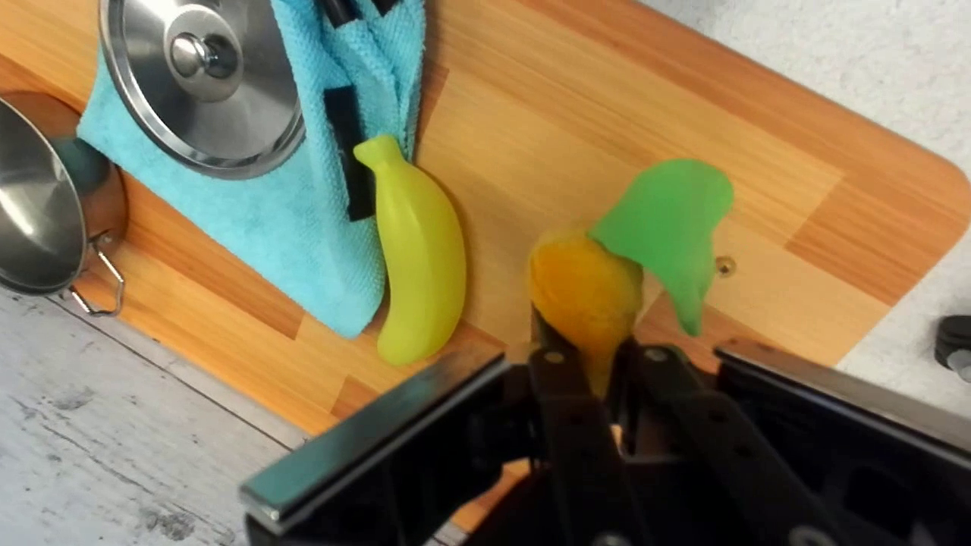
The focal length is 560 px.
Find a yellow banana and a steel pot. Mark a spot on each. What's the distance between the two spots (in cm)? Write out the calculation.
Yellow banana: at (420, 257), depth ≈ 20.7 cm
Steel pot: at (45, 197), depth ≈ 27.2 cm
Difference in the image plane ≈ 19.4 cm
Depth difference = 27.2 − 20.7 = 6.5 cm
Total distance = √(difference in the image plane² + depth difference²) = √(19.4² + 6.5²) = 20.5 cm
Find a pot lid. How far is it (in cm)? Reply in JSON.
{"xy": [200, 83], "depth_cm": 22.3}
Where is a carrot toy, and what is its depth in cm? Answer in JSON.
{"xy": [583, 285], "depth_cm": 13.9}
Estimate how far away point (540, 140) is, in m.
0.201
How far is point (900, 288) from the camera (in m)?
0.185
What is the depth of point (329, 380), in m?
0.269
